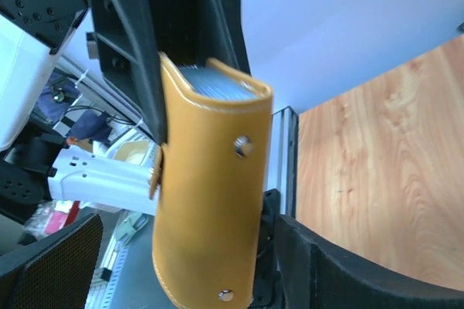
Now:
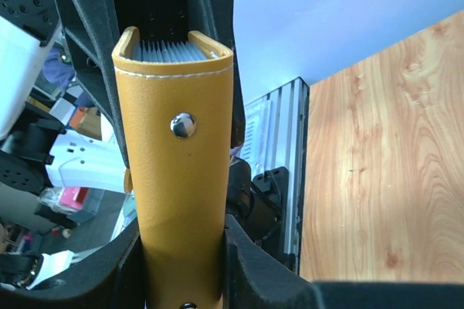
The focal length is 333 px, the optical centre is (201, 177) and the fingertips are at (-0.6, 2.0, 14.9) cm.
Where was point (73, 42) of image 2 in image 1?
[105, 44]
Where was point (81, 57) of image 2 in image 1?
[109, 58]
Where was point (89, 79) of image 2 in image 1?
[115, 78]
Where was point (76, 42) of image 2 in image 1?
[108, 44]
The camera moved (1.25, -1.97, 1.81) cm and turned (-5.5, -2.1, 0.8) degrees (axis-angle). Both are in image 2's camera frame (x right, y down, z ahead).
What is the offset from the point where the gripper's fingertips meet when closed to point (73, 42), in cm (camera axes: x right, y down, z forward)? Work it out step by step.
Same point in image 1: (105, 44)
Lens distortion: small
Without the rotation = (105, 44) rotated by (5.5, 2.1, -0.8) degrees = (112, 8)
Shift in x = 112 - 73 = 39 px
Pixels from centre = 112 - 201 = -89 px
Depth = (focal length * move right - pixels from centre * move ahead) / shift = (333 * 1.25 - (-89) * 1.81) / 39 = (416.25 - (-161.09)) / 39 = 577.34 / 39 = 14.8 cm
Right of the camera = (x - centre x) * depth / focal length = (73 - 201) * 14.8 / 333 = -5.7 cm
Down from the camera = (y - centre y) * depth / focal length = (42 - 177) * 14.8 / 333 = -6.0 cm
From the fingertips = (right, down, depth) - fingertips = (-5.7, -6.0, 14.8) - (-0.6, 2.0, 14.9) = (-5.1, -8.0, -0.1) cm
Between the fingers? no
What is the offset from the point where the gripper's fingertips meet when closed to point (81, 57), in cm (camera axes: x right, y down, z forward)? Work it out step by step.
Same point in image 1: (109, 58)
Lens distortion: small
Without the rotation = (109, 58) rotated by (5.5, 2.1, -0.8) degrees = (117, 23)
Shift in x = 117 - 81 = 36 px
Pixels from centre = 117 - 201 = -84 px
Depth = (focal length * move right - pixels from centre * move ahead) / shift = (333 * 1.25 - (-84) * 1.81) / 36 = (416.25 - (-152.04)) / 36 = 568.29 / 36 = 15.8 cm
Right of the camera = (x - centre x) * depth / focal length = (81 - 201) * 15.8 / 333 = -5.7 cm
Down from the camera = (y - centre y) * depth / focal length = (57 - 177) * 15.8 / 333 = -5.7 cm
From the fingertips = (right, down, depth) - fingertips = (-5.7, -5.7, 15.8) - (-0.6, 2.0, 14.9) = (-5.1, -7.7, 0.9) cm
Between the fingers? no
